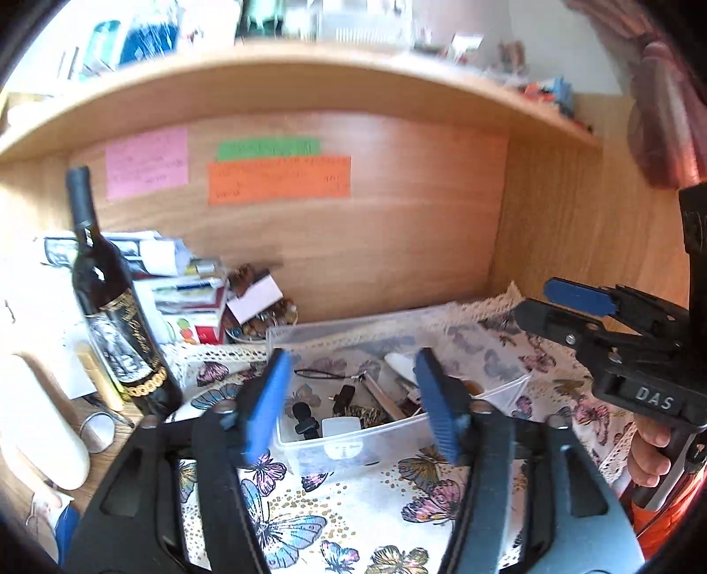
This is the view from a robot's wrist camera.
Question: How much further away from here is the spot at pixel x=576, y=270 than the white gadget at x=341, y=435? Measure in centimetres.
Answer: Approx. 13.7 centimeters

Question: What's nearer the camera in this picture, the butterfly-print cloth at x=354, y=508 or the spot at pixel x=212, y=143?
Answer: The butterfly-print cloth at x=354, y=508

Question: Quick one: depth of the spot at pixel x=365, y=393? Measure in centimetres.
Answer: Approx. 30.8 centimeters

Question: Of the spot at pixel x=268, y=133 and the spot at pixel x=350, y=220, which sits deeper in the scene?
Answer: The spot at pixel x=350, y=220

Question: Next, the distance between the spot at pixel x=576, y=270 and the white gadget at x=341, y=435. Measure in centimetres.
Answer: Approx. 40.9 centimeters

